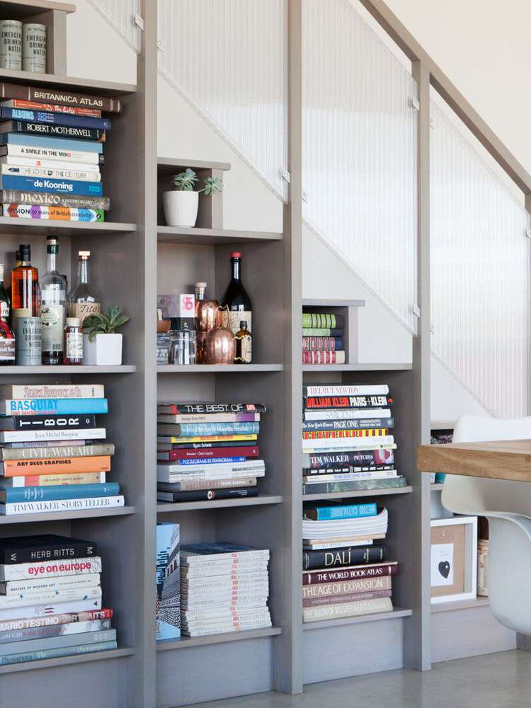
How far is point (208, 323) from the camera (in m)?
3.689
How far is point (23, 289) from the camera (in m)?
3.346
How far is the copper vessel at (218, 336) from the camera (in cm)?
365.0
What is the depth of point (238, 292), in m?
3.795
